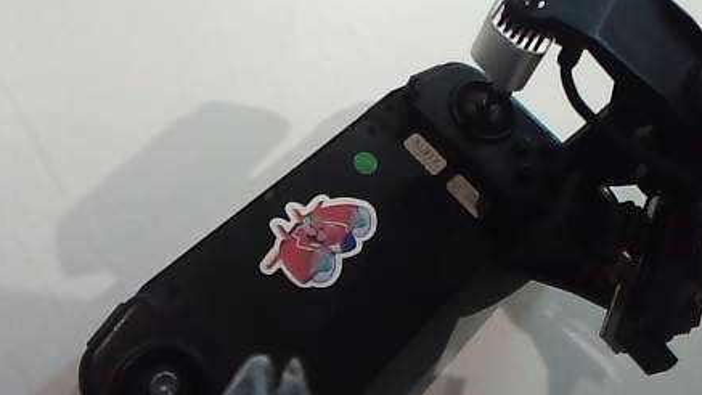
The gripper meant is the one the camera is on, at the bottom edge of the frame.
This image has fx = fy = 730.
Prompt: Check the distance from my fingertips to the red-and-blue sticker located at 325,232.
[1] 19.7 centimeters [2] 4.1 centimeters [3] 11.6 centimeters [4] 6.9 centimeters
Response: 1

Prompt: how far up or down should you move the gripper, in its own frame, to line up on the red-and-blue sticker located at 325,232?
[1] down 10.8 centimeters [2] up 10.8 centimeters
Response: 1

